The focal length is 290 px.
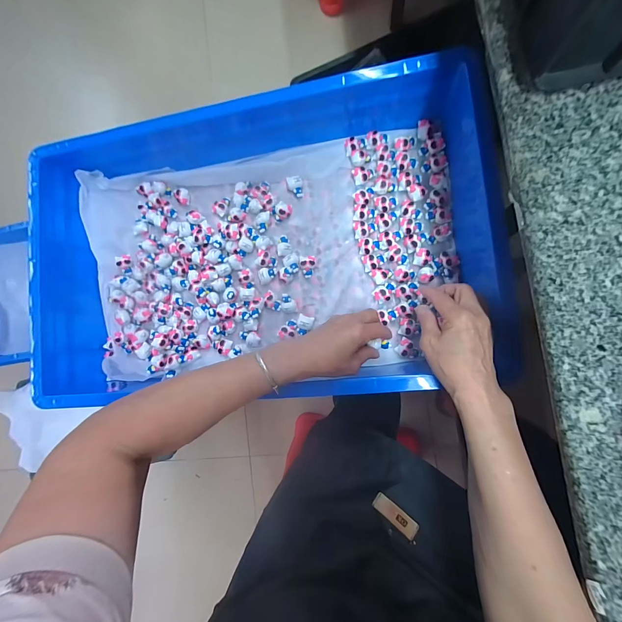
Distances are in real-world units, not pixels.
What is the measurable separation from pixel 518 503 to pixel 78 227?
2.262ft

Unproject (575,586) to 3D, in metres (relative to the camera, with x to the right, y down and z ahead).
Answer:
(0.198, 0.207, 0.218)

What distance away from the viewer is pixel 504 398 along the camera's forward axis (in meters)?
0.28

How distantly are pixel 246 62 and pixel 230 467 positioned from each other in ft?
5.11

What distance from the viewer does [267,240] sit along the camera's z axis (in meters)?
0.47

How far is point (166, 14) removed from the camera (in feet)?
4.28

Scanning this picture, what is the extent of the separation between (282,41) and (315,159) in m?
1.04

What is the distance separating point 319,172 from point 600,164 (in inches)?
13.67

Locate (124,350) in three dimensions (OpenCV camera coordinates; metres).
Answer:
(-0.328, 0.070, 0.511)

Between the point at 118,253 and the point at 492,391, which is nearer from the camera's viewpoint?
the point at 492,391

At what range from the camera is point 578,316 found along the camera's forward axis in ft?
0.72

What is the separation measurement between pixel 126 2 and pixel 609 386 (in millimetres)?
2086

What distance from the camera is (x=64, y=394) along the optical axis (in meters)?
0.45

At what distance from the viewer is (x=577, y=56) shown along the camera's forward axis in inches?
8.31

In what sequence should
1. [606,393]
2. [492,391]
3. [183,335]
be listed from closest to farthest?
[606,393] < [492,391] < [183,335]

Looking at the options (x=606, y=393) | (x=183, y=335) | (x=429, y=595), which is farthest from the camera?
(x=183, y=335)

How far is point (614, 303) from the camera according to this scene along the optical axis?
215 millimetres

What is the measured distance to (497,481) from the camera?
0.25 m

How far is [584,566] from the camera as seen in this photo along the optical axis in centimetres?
21.5

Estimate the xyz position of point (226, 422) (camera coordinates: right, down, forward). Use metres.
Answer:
(-0.290, 0.384, 0.999)

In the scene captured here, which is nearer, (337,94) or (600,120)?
(600,120)

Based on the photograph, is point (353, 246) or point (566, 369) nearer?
point (566, 369)

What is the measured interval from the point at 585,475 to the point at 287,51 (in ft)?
4.95
